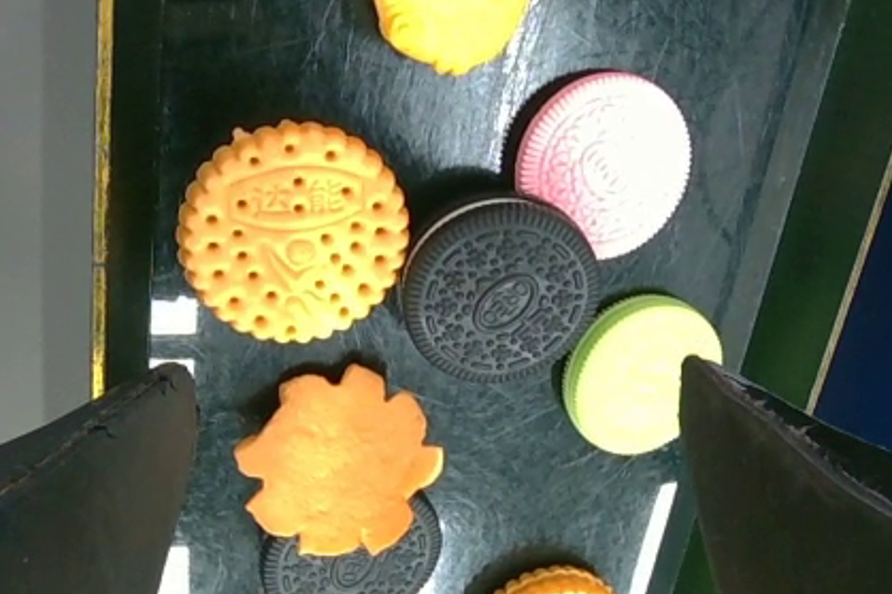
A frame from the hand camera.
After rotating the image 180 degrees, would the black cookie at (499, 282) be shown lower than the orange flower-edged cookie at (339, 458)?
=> yes
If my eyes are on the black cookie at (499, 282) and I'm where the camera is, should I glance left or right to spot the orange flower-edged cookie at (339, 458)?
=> left
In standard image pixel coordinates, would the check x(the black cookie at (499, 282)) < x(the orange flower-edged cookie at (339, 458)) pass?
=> no
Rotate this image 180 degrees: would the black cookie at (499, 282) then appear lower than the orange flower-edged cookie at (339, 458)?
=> yes
